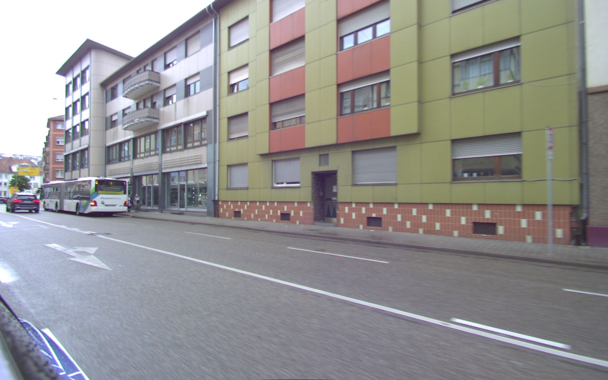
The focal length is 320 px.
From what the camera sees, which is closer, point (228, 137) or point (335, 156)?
point (335, 156)

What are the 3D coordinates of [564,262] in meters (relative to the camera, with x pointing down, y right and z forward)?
(1.67, 6.22, 7.41)

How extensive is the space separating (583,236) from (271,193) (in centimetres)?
1296

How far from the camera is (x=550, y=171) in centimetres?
952

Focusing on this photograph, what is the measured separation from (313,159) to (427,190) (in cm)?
570

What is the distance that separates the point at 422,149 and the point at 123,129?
90.7ft

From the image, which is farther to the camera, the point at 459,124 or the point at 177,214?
the point at 177,214

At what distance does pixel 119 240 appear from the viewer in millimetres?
10413

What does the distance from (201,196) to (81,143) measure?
1987 centimetres

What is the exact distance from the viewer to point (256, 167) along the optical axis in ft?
60.8

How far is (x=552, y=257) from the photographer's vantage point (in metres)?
7.70

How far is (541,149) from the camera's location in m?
9.69

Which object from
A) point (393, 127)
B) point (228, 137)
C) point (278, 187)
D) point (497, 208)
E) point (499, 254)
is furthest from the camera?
point (228, 137)

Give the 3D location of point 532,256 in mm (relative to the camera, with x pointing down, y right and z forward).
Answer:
(1643, 5807, 7884)

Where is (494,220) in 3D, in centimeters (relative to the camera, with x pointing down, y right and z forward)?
(101, 651, 1052)

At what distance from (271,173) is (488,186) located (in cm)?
1063

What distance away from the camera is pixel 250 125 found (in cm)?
1892

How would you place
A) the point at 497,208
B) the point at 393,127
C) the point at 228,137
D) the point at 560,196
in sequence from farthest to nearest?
the point at 228,137 > the point at 393,127 > the point at 497,208 > the point at 560,196

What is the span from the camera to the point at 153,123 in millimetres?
27029

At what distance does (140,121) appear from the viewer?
87.6 feet

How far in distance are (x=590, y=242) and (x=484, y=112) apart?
480 cm

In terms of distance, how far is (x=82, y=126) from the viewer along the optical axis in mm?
38183
